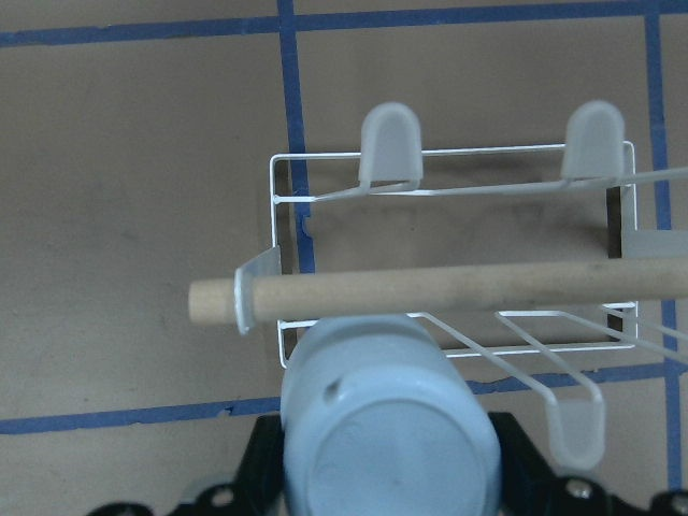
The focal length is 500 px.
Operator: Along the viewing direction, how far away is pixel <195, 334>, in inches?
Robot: The z-distance from the camera to pixel <195, 334> is 12.5in.
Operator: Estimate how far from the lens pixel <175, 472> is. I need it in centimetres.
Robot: Pixel <175, 472> appears at a camera distance of 32.1cm.
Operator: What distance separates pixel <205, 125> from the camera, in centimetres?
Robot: Measured from the camera, pixel <205, 125> is 31.0cm away.
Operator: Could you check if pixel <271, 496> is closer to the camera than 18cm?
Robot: yes
